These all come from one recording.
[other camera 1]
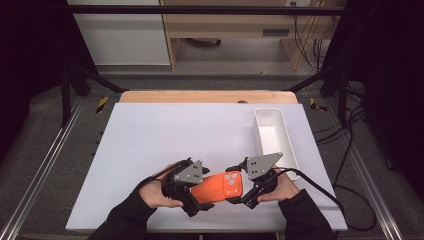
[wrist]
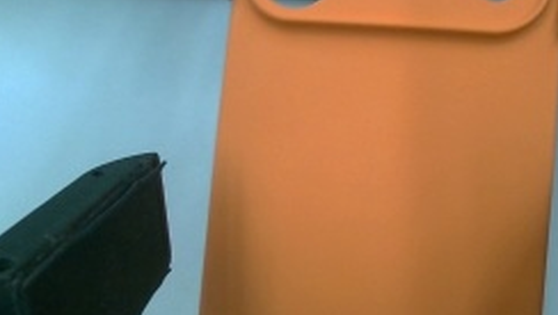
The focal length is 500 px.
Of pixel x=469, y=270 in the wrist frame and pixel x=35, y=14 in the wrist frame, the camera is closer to pixel x=469, y=270 in the wrist frame.
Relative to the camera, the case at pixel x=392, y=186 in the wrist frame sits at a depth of 99 mm.
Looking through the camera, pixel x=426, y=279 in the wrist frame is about 97 mm away.
